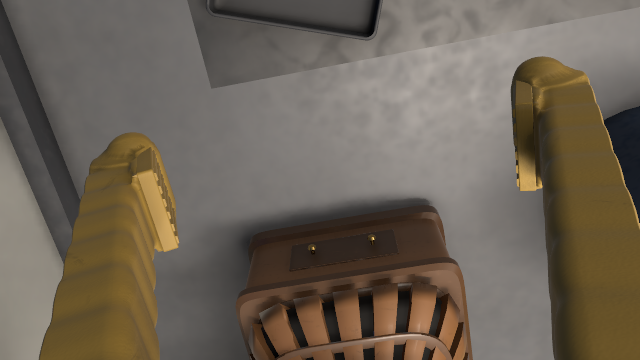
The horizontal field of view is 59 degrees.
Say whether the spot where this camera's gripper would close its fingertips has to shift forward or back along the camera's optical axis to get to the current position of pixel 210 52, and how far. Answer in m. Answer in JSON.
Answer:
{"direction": "forward", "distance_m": 0.255}

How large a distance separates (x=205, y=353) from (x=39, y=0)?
108.4 centimetres

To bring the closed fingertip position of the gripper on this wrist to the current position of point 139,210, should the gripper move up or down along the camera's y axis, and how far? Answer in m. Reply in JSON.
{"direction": "down", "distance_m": 0.026}

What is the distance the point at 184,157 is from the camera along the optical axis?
4.857ft

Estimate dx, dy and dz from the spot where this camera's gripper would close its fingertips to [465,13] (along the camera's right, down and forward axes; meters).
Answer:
(0.116, -0.124, 0.240)

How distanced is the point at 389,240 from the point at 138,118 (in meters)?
0.705

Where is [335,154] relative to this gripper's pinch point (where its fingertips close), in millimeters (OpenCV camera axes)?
(34, -51, 1240)

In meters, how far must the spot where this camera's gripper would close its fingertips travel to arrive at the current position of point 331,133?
1.222

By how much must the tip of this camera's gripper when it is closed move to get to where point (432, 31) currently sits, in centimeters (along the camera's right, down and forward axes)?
(8.9, -11.1, 24.6)

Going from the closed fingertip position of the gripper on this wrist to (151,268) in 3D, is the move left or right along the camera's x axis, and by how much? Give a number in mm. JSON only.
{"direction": "left", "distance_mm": 59}

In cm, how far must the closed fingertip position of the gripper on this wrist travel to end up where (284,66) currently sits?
27.5

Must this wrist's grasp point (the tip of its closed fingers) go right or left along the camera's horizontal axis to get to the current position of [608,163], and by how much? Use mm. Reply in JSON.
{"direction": "right", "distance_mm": 64}

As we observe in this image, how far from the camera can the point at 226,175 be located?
4.919ft

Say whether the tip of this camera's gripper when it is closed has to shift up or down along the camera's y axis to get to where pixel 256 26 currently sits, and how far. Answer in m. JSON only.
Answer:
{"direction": "up", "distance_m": 0.115}

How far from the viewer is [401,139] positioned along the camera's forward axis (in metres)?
1.455

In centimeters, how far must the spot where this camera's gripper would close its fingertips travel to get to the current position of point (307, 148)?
123.6

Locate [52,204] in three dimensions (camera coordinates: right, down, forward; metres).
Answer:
(-0.683, 0.063, 1.438)

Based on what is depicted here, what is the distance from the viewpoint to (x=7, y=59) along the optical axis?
1314mm

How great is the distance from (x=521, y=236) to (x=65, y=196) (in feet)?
4.032

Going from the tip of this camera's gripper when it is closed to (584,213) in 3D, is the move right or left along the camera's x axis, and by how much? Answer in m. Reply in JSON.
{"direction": "right", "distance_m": 0.050}
